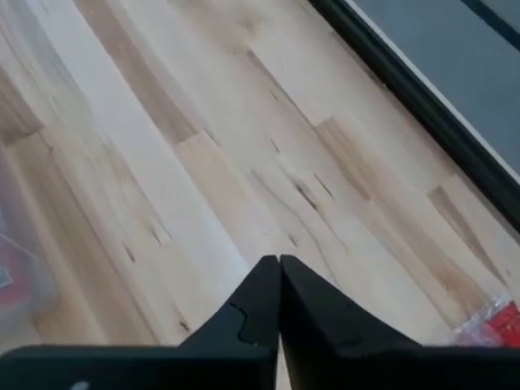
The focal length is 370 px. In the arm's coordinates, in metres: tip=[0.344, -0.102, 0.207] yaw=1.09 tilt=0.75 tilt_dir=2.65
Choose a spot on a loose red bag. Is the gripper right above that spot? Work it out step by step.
Loose red bag: pixel (497, 327)
Where the gripper would land: (255, 327)
Gap right in the image ≈ 0.203 m
Gap up in the image ≈ -0.001 m
Image right, in the arm's axes = (cos(yaw), sin(yaw)) = (cos(1.09), sin(1.09)) = (0.462, 0.887)
Image up, in the arm's axes = (-sin(yaw), cos(yaw)) = (-0.887, 0.462)
Move = gap right × image right + gap up × image up = 0.203 × (0.462, 0.887) + (-0.001) × (-0.887, 0.462) = (0.095, 0.180) m
Goal = tip + move = (0.344, -0.102) + (0.095, 0.180) = (0.439, 0.078) m
Length of the move = √(0.095² + 0.180²) = 0.204 m
Lined up (within 0.02 m)? 0.204 ≥ 0.02, so no
